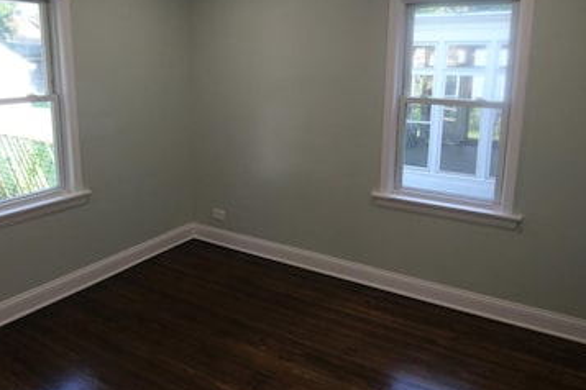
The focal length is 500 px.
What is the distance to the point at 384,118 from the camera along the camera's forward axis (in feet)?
11.6

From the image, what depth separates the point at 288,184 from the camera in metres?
4.09

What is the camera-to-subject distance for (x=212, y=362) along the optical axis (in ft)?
9.44

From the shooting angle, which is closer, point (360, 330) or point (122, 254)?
point (360, 330)

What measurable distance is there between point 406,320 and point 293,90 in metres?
1.85

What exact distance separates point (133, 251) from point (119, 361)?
1359mm

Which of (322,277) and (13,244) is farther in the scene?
(322,277)

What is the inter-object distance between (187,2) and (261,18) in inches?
30.2

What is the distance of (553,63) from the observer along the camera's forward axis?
2.96 metres

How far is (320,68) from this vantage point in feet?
12.1

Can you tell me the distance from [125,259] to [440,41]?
114 inches

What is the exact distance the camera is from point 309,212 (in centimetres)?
405

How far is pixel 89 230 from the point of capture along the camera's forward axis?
3.67 metres

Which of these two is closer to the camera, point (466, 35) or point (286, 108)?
point (466, 35)

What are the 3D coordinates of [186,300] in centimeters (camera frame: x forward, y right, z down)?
(356, -77, 74)

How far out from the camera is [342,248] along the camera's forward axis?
3.97 meters

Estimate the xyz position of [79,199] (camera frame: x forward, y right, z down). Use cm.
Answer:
(353, -155, 3)

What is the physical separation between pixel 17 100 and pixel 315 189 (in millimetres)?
2222

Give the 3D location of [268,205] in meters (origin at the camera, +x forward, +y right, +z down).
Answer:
(4.24, -0.22, 0.08)

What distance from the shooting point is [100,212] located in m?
3.74

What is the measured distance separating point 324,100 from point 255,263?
148 centimetres
